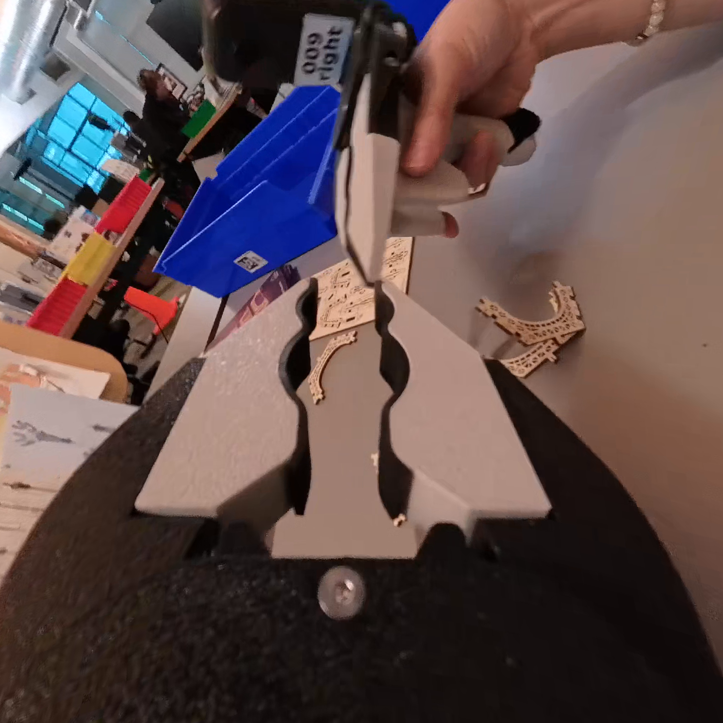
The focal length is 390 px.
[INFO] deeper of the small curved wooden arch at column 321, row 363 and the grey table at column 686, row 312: small curved wooden arch
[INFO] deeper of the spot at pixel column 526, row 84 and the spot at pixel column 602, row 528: spot at pixel column 526, row 84
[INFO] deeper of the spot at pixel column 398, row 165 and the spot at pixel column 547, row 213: spot at pixel column 547, row 213
